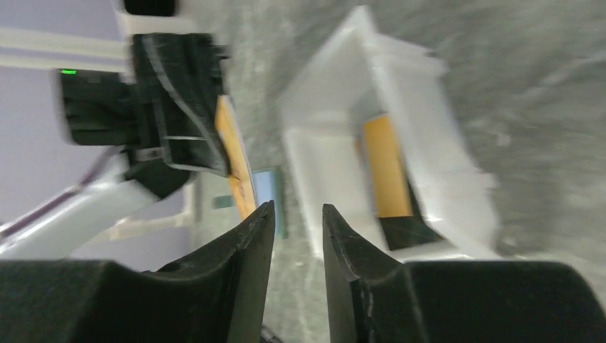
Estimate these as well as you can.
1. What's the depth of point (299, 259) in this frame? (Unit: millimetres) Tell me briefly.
Approximately 412mm.
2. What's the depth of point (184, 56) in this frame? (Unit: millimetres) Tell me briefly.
Approximately 231mm.
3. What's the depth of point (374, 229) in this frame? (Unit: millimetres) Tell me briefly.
Approximately 279mm.
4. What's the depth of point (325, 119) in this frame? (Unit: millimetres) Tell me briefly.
Approximately 295mm.
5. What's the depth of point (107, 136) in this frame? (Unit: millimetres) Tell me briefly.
Approximately 294mm.
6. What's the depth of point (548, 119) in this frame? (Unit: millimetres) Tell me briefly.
Approximately 183mm.
